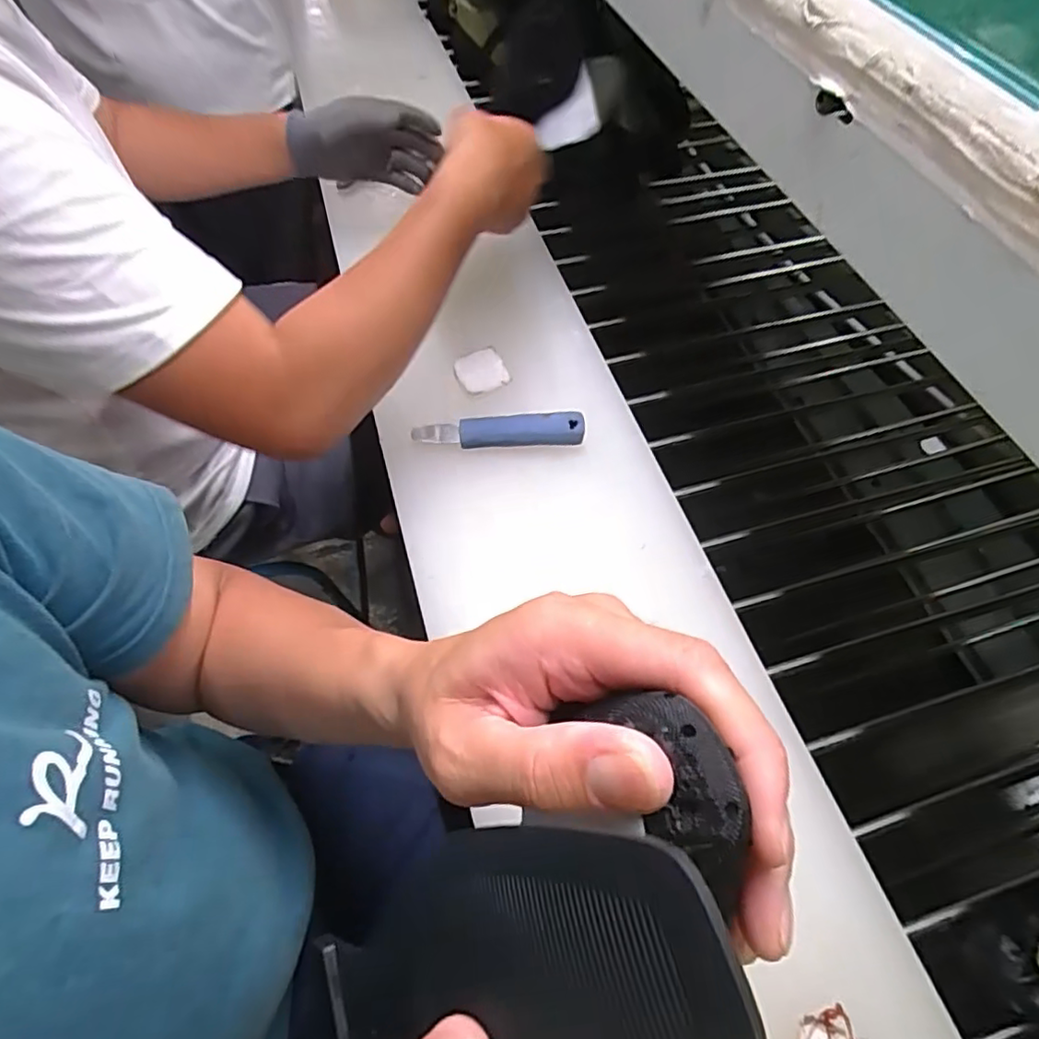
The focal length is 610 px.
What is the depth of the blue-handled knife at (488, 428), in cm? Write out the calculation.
Opposite edges: (411, 433), (585, 428)
True span across the view ≈ 16.1 cm
Apparent span = √((585 − 411)² + (433 − 428)²) = 174 px
Depth = focal length × true span / apparent span = 610 × 16.1 / 174 = 56.4 cm
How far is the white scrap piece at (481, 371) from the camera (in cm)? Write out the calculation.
Opposite edges: (458, 382), (503, 361)
True span across the view ≈ 5.0 cm
Apparent span = √((503 − 458)² + (382 − 361)²) = 50 px
Depth = focal length × true span / apparent span = 610 × 5.0 / 50 = 61.0 cm
